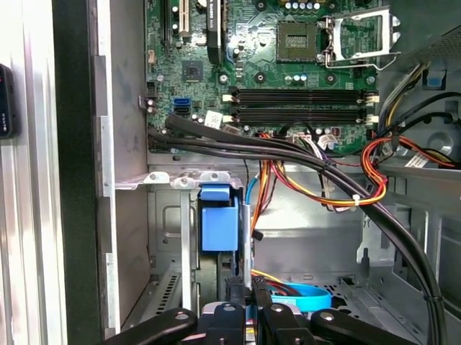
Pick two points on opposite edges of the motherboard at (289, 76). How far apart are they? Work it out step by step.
True size ≈ 24.4 cm
Endpoints: (146, 76), (376, 76)
Size in the image = 376 − 146 = 230 px
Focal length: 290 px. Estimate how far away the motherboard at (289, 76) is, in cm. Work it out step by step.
Distance from the camera = focal length × true size ÷ size in the image = 290 × 24.4 ÷ 230 = 30.8 cm
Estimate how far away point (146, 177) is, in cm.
16.7
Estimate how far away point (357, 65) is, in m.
0.290
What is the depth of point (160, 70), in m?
0.298
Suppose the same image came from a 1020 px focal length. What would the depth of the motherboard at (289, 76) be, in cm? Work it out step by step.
Distance from the camera = focal length × true size ÷ size in the image = 1020 × 24.4 ÷ 230 = 108.2 cm
